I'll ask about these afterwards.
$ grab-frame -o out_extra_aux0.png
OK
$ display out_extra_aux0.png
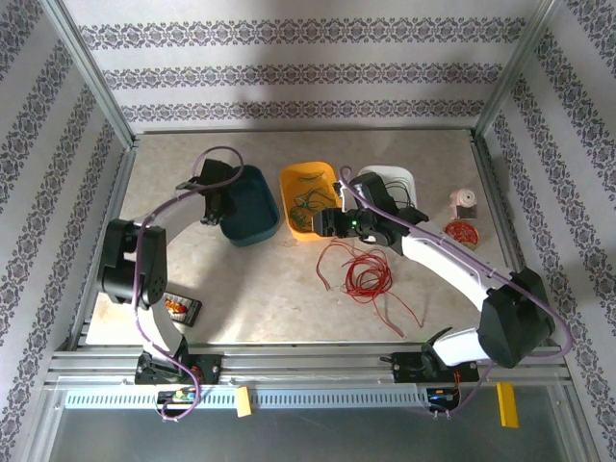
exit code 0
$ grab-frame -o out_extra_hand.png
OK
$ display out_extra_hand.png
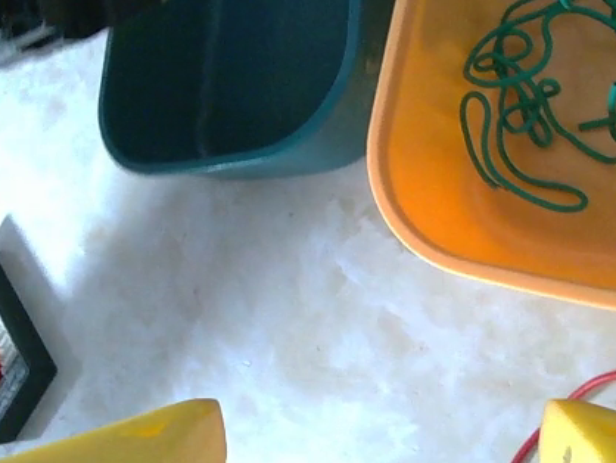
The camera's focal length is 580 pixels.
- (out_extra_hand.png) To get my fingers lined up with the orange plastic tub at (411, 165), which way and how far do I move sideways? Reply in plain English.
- Laterally, the orange plastic tub at (411, 165) lies away from the gripper tips by 0.5 inches right.
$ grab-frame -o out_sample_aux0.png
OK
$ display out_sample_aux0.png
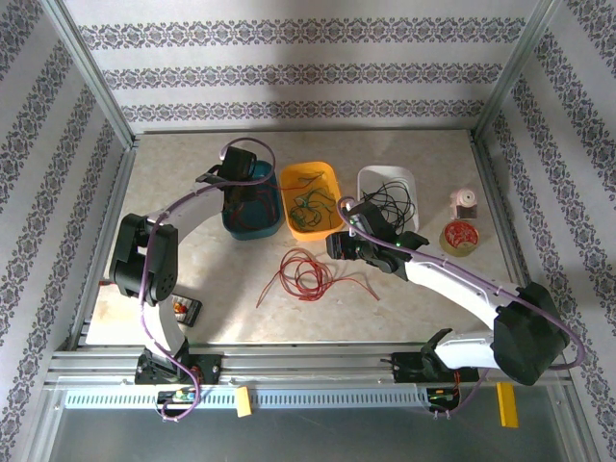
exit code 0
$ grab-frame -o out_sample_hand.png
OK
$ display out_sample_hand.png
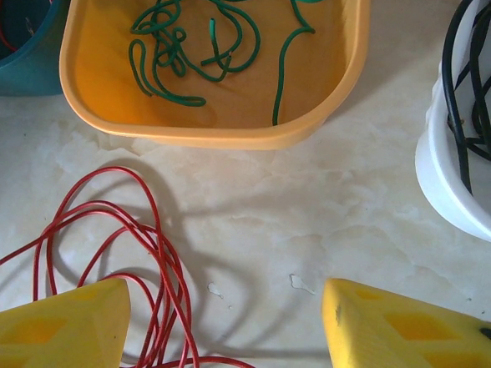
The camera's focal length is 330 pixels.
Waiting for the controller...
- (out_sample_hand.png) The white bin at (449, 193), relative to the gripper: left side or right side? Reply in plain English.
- Relative to my fingers, the white bin at (449, 193) is on my right.
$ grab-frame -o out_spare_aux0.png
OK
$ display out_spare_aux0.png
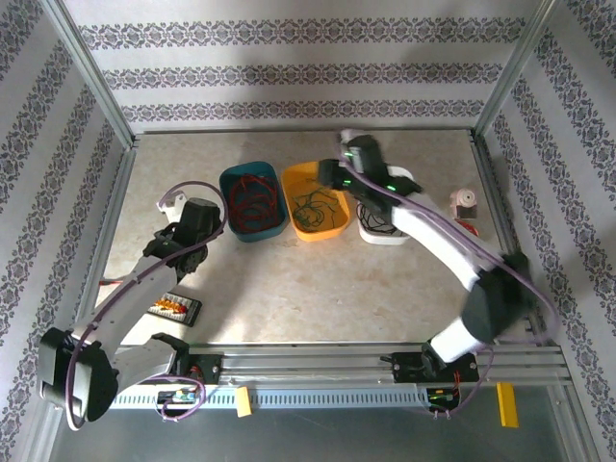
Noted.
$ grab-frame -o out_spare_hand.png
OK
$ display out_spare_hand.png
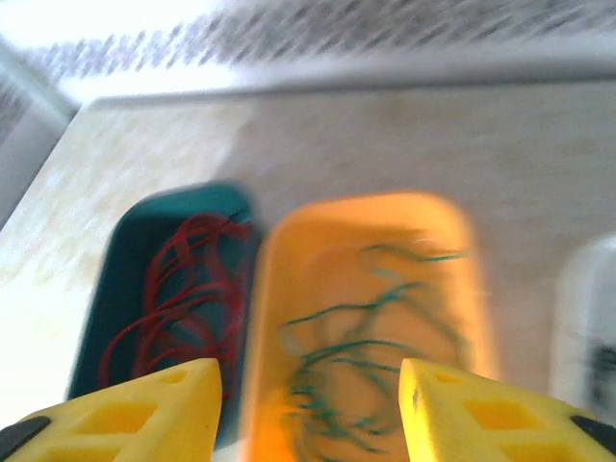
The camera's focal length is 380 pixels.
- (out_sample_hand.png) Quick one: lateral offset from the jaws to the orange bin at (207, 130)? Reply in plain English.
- The side-to-side move that centers the gripper on the orange bin at (207, 130) is 0.3 inches left.
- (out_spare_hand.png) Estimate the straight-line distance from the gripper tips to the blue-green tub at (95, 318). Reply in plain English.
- The gap from the gripper tips to the blue-green tub at (95, 318) is around 13.1 inches.
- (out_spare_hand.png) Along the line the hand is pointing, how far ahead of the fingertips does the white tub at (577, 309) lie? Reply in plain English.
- Depth-wise, along the approach, the white tub at (577, 309) lies in front of the fingers by 6.4 inches.
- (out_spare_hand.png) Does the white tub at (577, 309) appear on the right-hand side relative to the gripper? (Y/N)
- Y.
